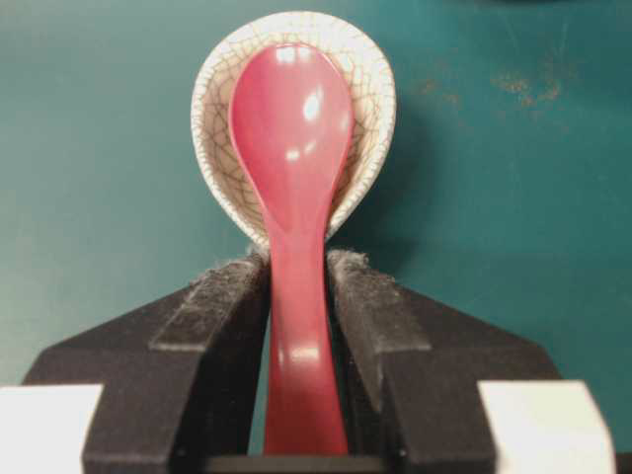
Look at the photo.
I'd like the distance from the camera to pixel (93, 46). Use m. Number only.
0.254
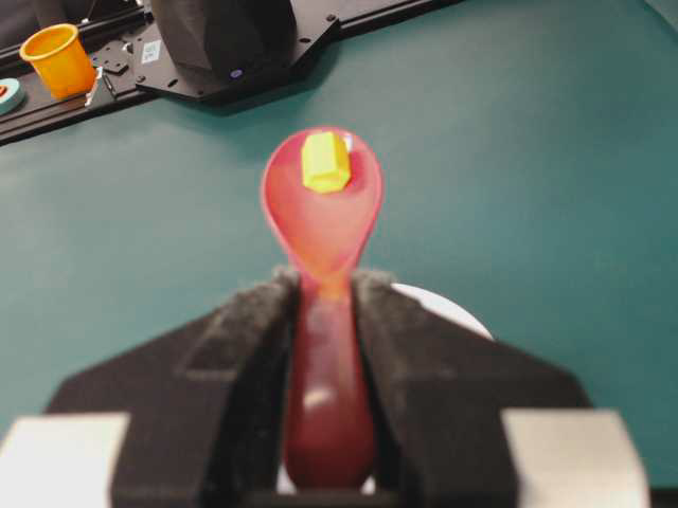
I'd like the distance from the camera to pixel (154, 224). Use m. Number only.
0.537
